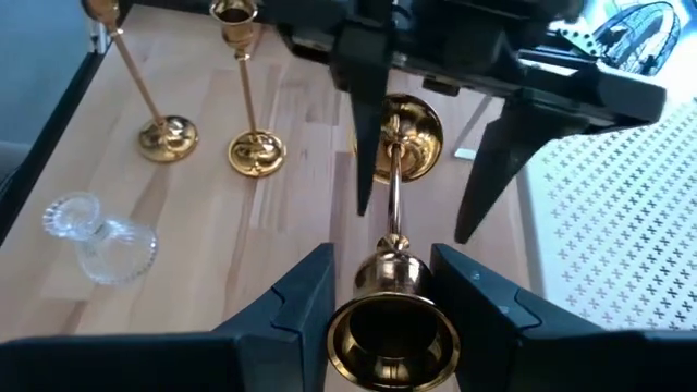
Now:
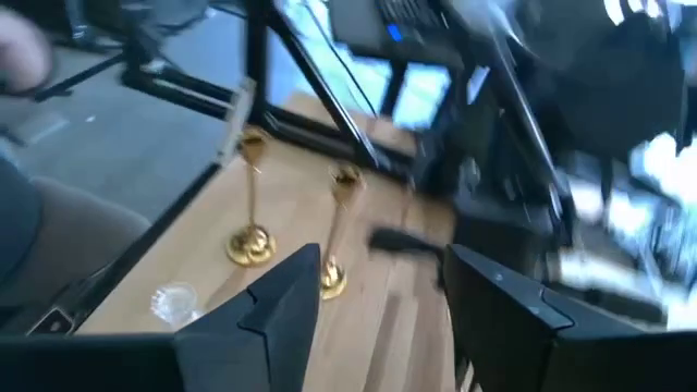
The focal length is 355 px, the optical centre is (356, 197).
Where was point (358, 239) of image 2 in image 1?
[290, 101]
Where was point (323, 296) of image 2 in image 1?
[264, 171]
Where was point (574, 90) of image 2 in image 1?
moved
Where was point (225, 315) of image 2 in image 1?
on the gripper
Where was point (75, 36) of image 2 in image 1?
out of view
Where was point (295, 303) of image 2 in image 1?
on the gripper
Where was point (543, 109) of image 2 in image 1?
moved
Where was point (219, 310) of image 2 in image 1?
on the gripper
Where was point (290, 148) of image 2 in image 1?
[181, 15]
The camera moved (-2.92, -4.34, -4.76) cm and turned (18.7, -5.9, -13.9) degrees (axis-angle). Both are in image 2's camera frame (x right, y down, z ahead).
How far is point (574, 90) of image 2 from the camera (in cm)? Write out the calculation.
In image 1: it moved, so can't triangulate
Estimated depth ≈ 18.0 cm
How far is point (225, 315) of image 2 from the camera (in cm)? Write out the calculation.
In image 1: it moves with the camera, so can't triangulate
Estimated depth ≈ 6.3 cm
